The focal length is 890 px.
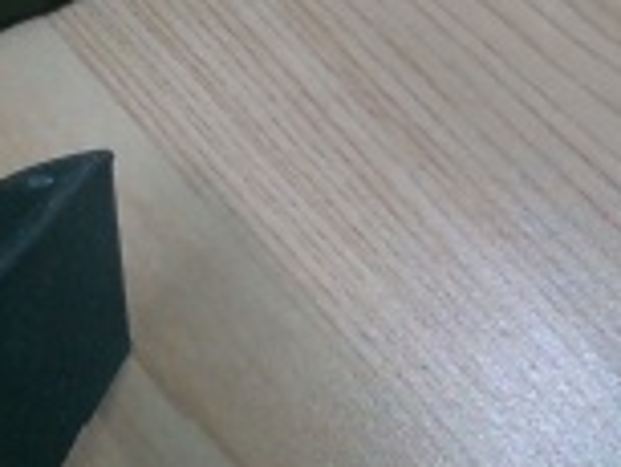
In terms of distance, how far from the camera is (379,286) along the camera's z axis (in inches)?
4.21

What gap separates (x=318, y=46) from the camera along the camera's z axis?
12.1 centimetres

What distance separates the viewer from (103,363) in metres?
0.096

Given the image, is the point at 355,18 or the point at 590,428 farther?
the point at 355,18

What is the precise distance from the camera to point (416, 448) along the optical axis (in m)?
0.099

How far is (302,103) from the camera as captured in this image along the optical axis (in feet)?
0.387

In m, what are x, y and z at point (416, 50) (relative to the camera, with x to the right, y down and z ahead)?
(0.015, -0.025, 0.120)

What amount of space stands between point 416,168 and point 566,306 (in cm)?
2.6

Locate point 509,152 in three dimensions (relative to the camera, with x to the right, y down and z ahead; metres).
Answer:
(0.026, -0.011, 0.112)

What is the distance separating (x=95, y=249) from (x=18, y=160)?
1.59 inches

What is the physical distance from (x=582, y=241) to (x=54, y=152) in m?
0.069

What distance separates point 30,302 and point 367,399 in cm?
4.2

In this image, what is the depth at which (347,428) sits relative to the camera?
0.331ft

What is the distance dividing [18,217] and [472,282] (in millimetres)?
53

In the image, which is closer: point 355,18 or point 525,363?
point 525,363

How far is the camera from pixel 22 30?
12.7 centimetres

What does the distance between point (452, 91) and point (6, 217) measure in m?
0.063

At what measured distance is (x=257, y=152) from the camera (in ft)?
0.379

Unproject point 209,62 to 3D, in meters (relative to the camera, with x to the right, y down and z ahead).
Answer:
(-0.014, -0.024, 0.122)

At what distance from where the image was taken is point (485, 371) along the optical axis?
0.102 metres
